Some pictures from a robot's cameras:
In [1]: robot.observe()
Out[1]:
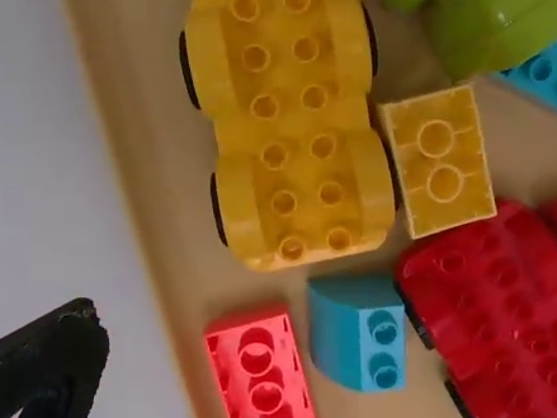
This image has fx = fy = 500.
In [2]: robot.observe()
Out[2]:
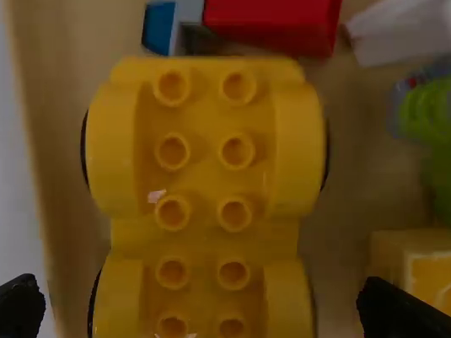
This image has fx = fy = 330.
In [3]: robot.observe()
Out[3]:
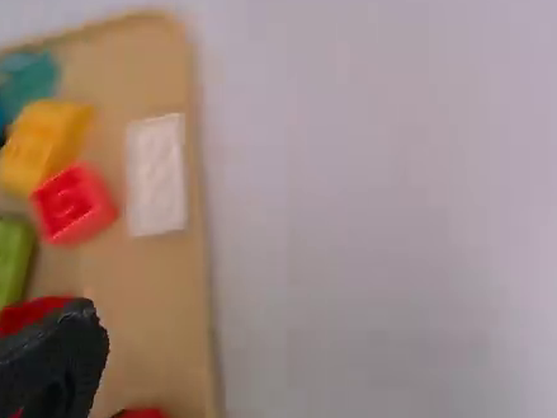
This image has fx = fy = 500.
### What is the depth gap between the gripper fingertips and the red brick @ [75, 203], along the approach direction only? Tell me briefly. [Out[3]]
Approx. 149 mm.

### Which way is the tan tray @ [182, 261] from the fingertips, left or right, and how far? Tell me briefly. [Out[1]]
59 mm to the left, more or less.

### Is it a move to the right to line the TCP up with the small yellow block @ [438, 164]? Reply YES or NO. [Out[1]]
YES

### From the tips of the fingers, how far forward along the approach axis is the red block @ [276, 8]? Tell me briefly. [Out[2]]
14 mm in the pointing direction.

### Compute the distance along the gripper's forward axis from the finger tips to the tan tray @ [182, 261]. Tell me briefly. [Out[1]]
Approx. 79 mm.

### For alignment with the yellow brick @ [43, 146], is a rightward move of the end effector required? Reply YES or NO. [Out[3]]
NO

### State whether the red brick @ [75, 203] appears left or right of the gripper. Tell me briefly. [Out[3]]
My answer: left.

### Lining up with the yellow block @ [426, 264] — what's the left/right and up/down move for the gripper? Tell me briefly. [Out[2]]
Shift 62 mm to the right and 12 mm up.

